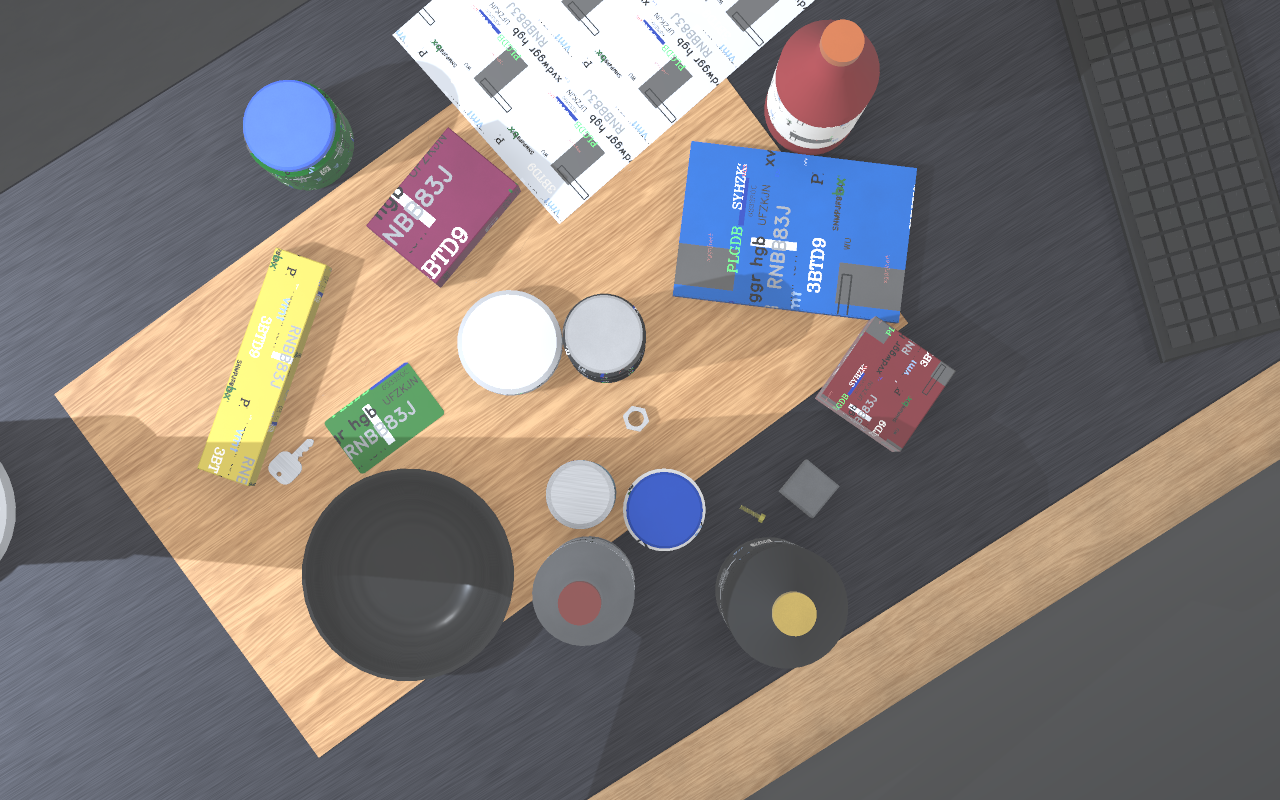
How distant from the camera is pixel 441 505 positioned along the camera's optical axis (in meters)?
1.853

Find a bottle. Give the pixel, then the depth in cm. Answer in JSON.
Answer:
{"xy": [584, 591], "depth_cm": 156.4}

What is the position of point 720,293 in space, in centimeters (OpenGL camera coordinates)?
(6.6, 8.7, -185.9)

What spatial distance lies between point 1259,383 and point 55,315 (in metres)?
1.444

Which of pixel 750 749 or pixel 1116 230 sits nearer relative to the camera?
pixel 1116 230

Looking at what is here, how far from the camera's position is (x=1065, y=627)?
8.039 feet

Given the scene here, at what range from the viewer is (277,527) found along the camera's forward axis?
6.121ft

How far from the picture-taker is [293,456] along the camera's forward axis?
6.117 feet

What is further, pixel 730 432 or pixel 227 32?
pixel 227 32

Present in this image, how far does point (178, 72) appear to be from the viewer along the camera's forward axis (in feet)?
8.032

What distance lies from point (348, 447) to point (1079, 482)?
0.604 m

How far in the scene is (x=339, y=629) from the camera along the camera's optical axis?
1.838m

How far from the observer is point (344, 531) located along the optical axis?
1.849 meters

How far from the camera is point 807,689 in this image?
264.5 centimetres

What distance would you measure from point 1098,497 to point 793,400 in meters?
0.892

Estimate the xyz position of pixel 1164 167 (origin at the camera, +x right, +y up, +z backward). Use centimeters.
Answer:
(43.1, 19.1, -186.1)

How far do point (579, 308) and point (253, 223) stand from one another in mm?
321

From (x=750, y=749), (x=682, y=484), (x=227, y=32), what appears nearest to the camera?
(x=682, y=484)
